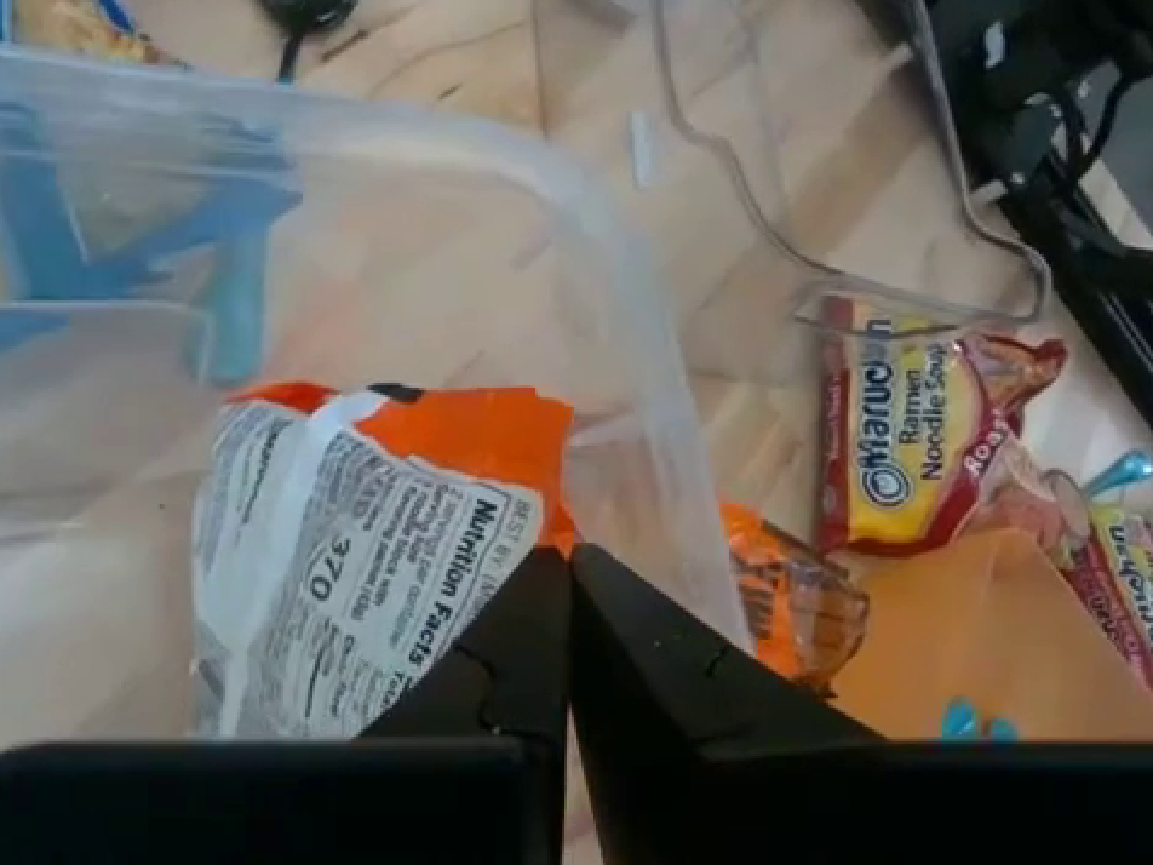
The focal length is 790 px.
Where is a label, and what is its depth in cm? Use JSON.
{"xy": [359, 543], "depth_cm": 13.2}
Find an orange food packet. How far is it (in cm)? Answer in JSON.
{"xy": [924, 403], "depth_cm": 35.4}
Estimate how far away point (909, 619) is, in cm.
35.8
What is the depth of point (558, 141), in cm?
34.4
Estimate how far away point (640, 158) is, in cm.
36.7
